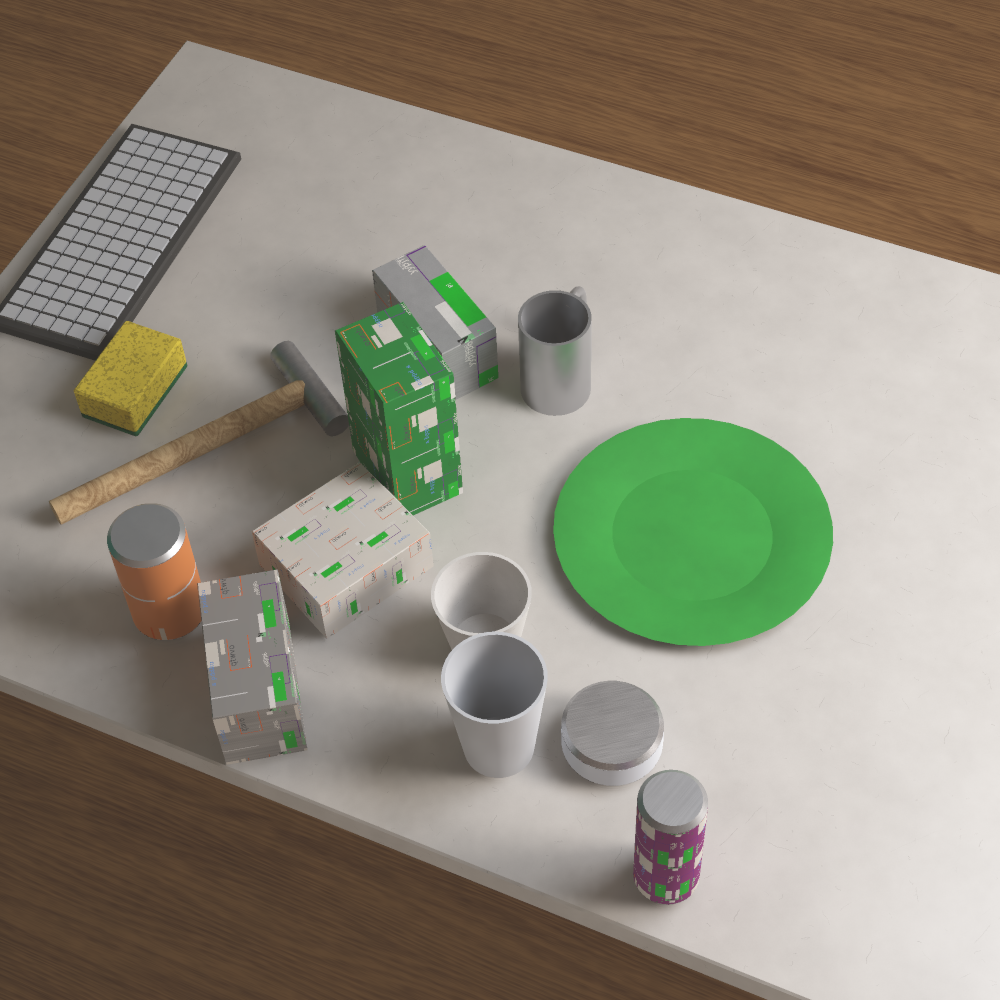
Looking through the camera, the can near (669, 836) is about one hundred forty-three centimetres away.
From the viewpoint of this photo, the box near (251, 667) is one hundred fifty-eight centimetres away.
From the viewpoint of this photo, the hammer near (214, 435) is one hundred eighty centimetres away.
